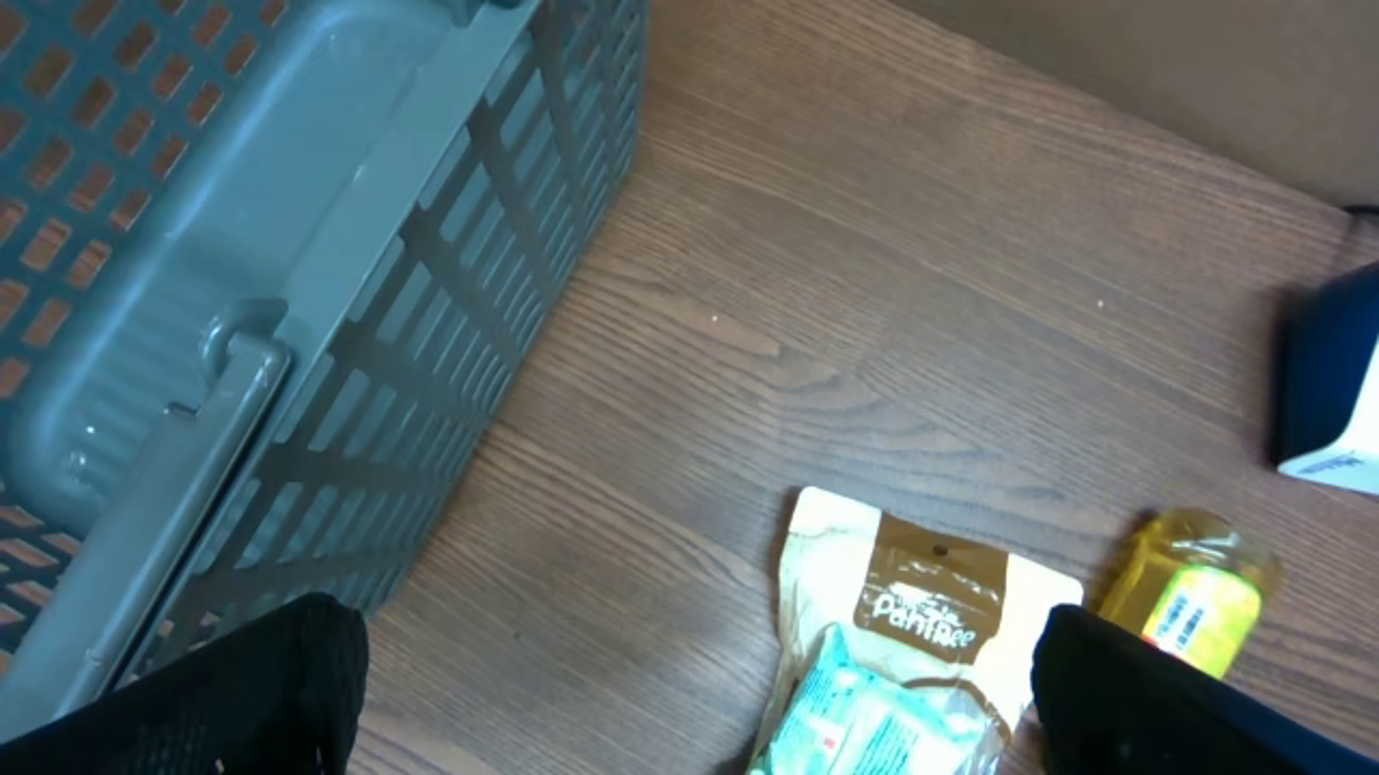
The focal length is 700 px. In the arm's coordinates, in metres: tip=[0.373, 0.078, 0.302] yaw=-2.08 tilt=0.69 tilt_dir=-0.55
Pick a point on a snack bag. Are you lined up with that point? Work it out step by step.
Snack bag: at (916, 606)
Where the gripper would land, going straight down: (670, 572)
Error right in the picture ~ 0.124 m
Error up in the picture ~ -0.015 m
Picture right, in the arm's axes = (cos(yaw), sin(yaw)) = (cos(-2.08), sin(-2.08)) = (-0.487, -0.873)
Picture up, in the arm's axes = (-sin(yaw), cos(yaw)) = (0.873, -0.487)
Move = error right * picture right + error up * picture up = 0.124 * (-0.487, -0.873) + (-0.015) * (0.873, -0.487) = (-0.073, -0.101) m
Goal = tip + move = (0.373, 0.078) + (-0.073, -0.101) = (0.300, -0.023) m
Length of the move = sqrt((-0.073)**2 + (-0.101)**2) = 0.125 m
Lined up (within 0.02 m)? 0.125 >= 0.02, so no
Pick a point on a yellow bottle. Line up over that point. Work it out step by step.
Yellow bottle: at (1199, 580)
Where the gripper would land, going straight down: (670, 572)
Error right in the picture ~ 0.273 m
Error up in the picture ~ -0.001 m
Picture right, in the arm's axes = (cos(yaw), sin(yaw)) = (cos(-2.08), sin(-2.08)) = (-0.487, -0.873)
Picture up, in the arm's axes = (-sin(yaw), cos(yaw)) = (0.873, -0.487)
Move = error right * picture right + error up * picture up = 0.273 * (-0.487, -0.873) + (-0.001) * (0.873, -0.487) = (-0.134, -0.238) m
Goal = tip + move = (0.373, 0.078) + (-0.134, -0.238) = (0.239, -0.160) m
Length of the move = sqrt((-0.134)**2 + (-0.238)**2) = 0.273 m
Lined up already (within 0.02 m)? 0.273 >= 0.02, so no
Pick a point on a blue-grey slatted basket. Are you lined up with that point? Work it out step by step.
Blue-grey slatted basket: at (313, 173)
Where the gripper would land, going straight down: (670, 572)
Error right in the picture ~ -0.220 m
Error up in the picture ~ 0.231 m
Picture right, in the arm's axes = (cos(yaw), sin(yaw)) = (cos(-2.08), sin(-2.08)) = (-0.487, -0.873)
Picture up, in the arm's axes = (-sin(yaw), cos(yaw)) = (0.873, -0.487)
Move = error right * picture right + error up * picture up = -0.220 * (-0.487, -0.873) + 0.231 * (0.873, -0.487) = (0.309, 0.080) m
Goal = tip + move = (0.373, 0.078) + (0.309, 0.080) = (0.682, 0.158) m
Length of the move = sqrt(0.309**2 + 0.080**2) = 0.319 m
Lined up (within 0.02 m)? 0.319 >= 0.02, so no
